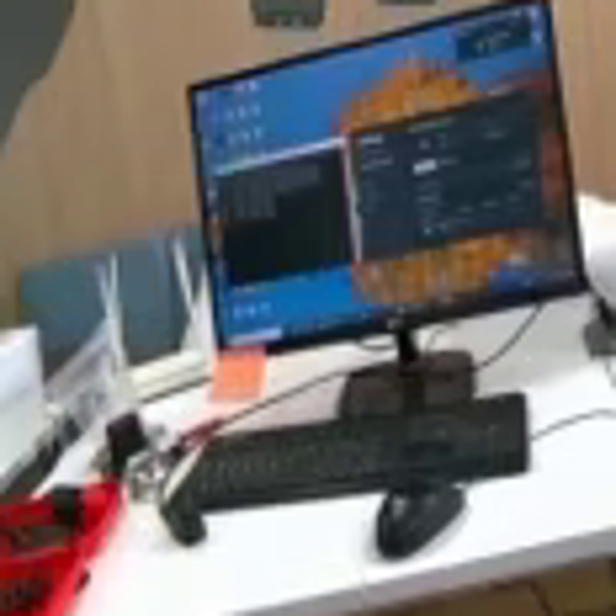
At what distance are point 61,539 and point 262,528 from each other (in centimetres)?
26.1

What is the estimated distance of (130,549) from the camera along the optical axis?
887mm

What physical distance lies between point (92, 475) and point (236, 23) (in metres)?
1.852

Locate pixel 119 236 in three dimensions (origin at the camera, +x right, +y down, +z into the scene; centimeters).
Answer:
(-70.9, -21.1, 281.9)

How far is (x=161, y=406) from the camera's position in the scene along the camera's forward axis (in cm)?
132.9

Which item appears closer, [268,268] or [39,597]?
[39,597]

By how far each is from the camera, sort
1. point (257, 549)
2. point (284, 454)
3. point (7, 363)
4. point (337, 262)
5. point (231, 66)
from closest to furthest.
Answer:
1. point (257, 549)
2. point (284, 454)
3. point (337, 262)
4. point (7, 363)
5. point (231, 66)

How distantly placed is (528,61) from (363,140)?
24.8 centimetres

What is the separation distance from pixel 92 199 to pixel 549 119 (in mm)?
2161

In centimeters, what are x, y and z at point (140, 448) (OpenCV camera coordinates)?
(-24.2, 15.3, 111.0)

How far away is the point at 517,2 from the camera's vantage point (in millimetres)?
976

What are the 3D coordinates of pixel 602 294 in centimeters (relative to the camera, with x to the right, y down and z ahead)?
(44.4, -1.5, 106.6)

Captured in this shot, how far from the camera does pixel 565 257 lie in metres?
0.982

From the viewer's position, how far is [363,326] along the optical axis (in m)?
1.061

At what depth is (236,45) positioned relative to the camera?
268.8 centimetres

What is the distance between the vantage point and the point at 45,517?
38.06 inches

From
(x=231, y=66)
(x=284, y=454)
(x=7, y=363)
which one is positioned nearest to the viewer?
(x=284, y=454)

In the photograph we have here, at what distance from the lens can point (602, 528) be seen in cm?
68.1

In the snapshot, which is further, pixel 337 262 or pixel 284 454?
pixel 337 262

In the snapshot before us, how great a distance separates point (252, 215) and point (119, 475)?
335 mm

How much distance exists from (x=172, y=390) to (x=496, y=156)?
69.1 cm

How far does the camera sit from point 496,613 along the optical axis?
193.4 cm

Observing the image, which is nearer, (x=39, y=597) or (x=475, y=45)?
(x=39, y=597)
